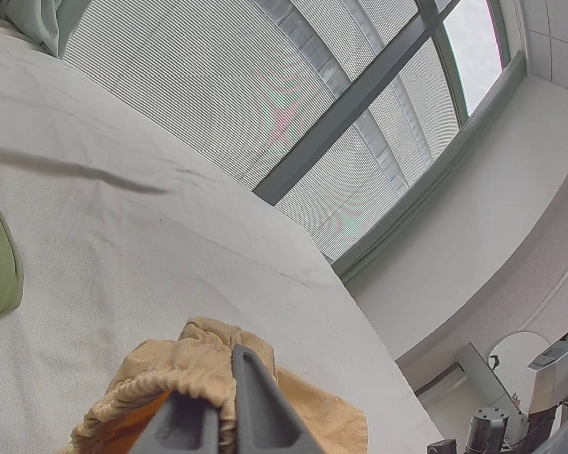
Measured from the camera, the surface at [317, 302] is 32.8 in away.
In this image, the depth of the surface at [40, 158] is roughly 10.7 in.
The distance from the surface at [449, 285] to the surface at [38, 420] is 86.7 in.
